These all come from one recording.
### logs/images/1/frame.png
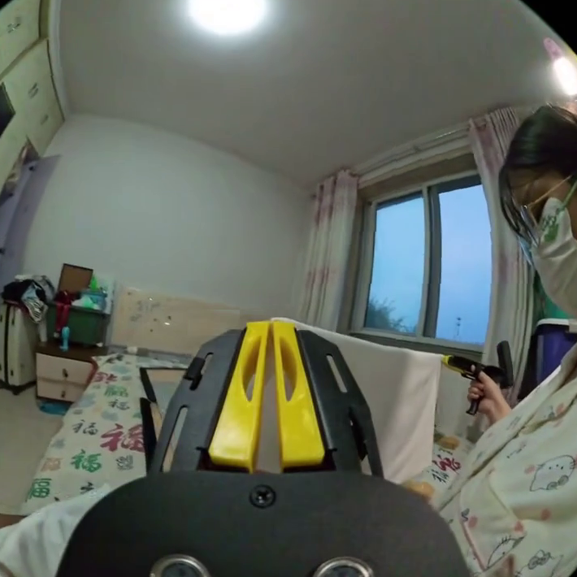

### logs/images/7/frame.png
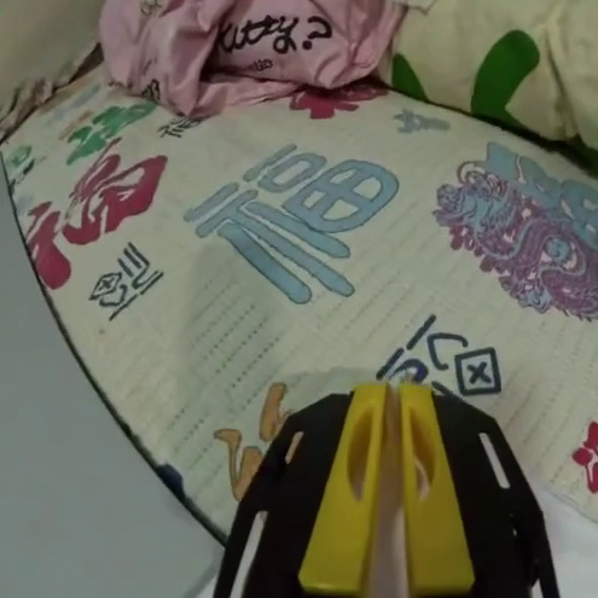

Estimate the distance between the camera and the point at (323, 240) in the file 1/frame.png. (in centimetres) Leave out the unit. 320
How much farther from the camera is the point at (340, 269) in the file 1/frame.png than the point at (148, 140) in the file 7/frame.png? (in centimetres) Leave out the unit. 236
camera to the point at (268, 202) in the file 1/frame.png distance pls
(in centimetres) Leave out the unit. 343
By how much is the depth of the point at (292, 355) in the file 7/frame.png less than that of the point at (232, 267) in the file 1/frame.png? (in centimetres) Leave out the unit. 281
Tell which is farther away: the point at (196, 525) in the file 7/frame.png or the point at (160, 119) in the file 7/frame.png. point at (160, 119) in the file 7/frame.png
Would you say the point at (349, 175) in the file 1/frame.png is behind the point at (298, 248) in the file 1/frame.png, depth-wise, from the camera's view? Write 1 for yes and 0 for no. 0
